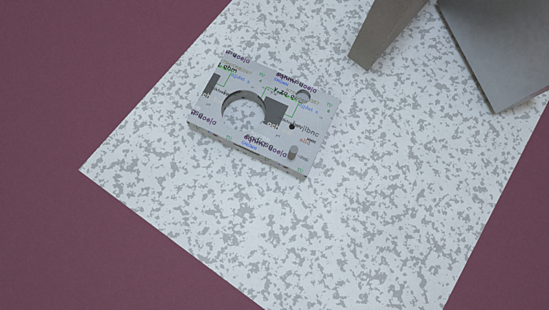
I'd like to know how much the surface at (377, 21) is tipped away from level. about 90°
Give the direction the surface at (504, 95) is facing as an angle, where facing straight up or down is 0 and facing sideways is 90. about 77°
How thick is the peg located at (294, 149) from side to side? about 0.006 m
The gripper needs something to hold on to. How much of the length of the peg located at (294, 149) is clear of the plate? about 0.019 m
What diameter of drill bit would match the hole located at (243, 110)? about 0.034 m
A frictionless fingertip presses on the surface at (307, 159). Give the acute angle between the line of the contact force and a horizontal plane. about 90°
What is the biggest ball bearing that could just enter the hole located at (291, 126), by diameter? about 0.005 m
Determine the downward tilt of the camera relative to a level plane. about 74°
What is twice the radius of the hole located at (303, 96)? about 0.012 m
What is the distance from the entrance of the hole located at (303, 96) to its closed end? about 0.006 m
